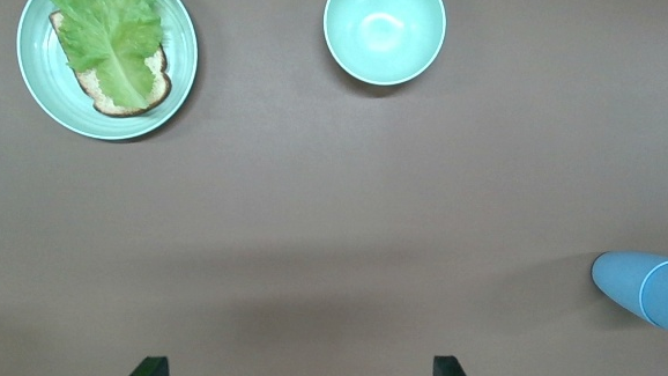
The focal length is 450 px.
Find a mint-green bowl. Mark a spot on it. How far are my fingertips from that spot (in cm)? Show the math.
Where the fingertips would meet: at (302, 366), depth ≈ 16.4 cm
Mint-green bowl: at (385, 12), depth ≈ 52.3 cm
Forward = object depth - fingertip depth = 52.3 - 16.4 = 35.9 cm
Right of the fingertips ≈ 7.5 cm
Down from the fingertips ≈ -27.9 cm
Straight-line distance = sqrt(forward^2 + right^2 + down^2) = sqrt(35.9^2 + 7.5^2 + (-27.9)^2) = 46.1 cm
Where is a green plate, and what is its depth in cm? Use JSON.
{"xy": [51, 81], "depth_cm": 51.0}
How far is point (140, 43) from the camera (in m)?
0.50
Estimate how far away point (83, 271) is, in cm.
54.6
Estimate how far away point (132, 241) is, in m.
0.55
